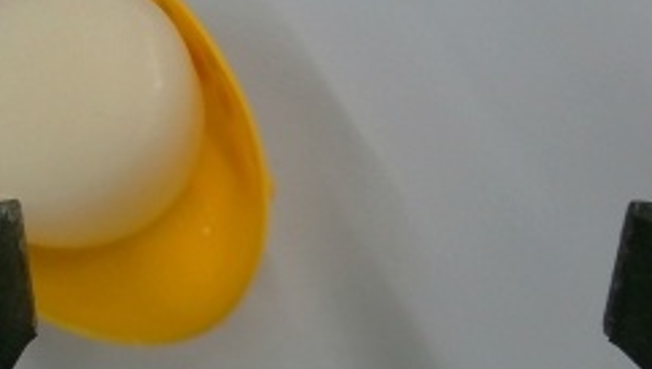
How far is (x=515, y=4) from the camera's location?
0.660ft

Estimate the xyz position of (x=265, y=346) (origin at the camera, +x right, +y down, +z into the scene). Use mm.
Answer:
(-18, 46, 166)

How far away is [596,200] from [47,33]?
15.8cm

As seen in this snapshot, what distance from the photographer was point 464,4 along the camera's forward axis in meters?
0.201

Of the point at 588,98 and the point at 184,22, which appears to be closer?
the point at 184,22

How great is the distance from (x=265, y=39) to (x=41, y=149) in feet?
0.303

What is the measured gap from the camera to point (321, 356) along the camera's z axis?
0.542 ft

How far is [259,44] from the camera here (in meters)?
0.197

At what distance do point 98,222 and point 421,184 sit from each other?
0.096m

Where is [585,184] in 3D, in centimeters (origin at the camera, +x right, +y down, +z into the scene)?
(7.7, 0.0, 18.1)

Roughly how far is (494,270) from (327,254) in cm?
4.8

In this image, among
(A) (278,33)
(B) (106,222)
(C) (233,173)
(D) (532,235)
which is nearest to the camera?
(B) (106,222)

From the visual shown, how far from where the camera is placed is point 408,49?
19.6cm

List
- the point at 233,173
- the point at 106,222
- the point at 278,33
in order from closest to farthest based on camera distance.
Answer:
the point at 106,222 → the point at 233,173 → the point at 278,33

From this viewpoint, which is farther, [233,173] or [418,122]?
[418,122]

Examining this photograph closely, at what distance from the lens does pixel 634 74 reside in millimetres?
193

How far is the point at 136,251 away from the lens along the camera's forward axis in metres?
0.152

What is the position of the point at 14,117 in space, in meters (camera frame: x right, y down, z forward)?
(-0.072, -0.016, 0.129)

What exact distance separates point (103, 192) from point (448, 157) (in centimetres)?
10.4

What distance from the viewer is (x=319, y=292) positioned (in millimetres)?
171

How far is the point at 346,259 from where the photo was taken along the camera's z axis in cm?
17.4

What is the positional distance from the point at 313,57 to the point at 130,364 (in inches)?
4.41
